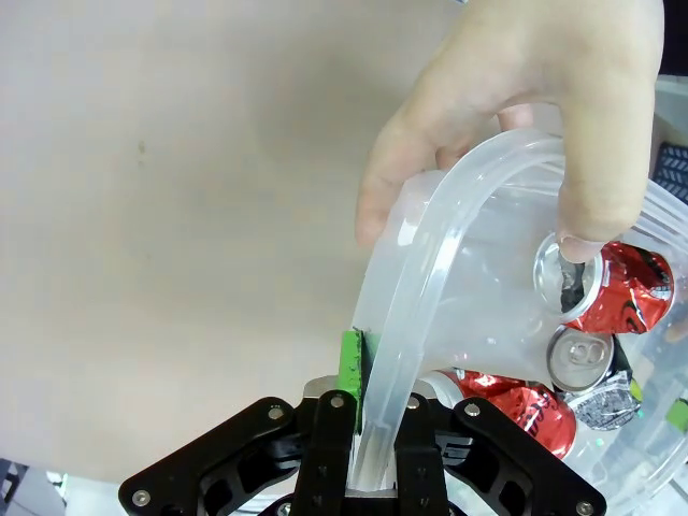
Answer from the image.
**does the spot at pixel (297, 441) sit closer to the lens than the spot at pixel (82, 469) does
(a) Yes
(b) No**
a

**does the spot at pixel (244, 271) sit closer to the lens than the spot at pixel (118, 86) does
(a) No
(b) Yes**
a

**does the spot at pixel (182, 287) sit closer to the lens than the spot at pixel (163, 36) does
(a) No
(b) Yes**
a

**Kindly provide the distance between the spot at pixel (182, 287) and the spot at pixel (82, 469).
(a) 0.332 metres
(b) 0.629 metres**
a

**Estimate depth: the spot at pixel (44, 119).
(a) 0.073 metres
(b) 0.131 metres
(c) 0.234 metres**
c

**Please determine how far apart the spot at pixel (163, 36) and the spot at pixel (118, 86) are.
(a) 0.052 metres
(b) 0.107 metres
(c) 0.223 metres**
a

